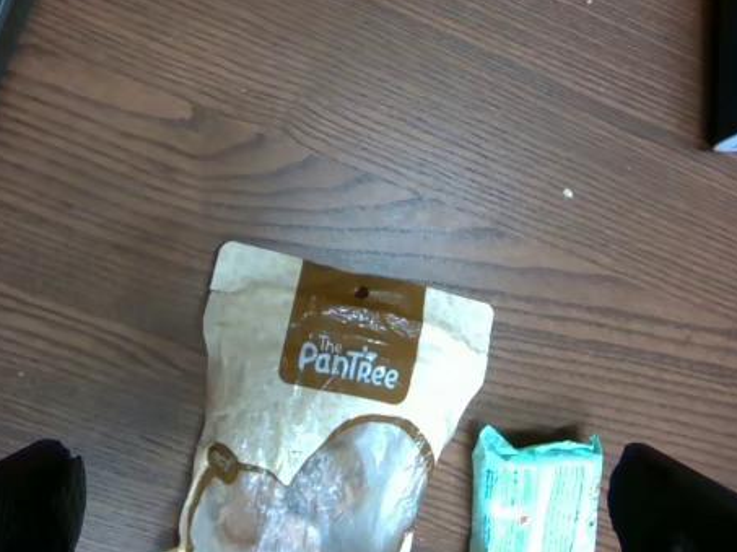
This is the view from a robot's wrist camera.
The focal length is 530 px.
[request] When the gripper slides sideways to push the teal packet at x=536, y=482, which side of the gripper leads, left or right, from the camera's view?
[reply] right
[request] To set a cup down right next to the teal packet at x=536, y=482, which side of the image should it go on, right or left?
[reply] right
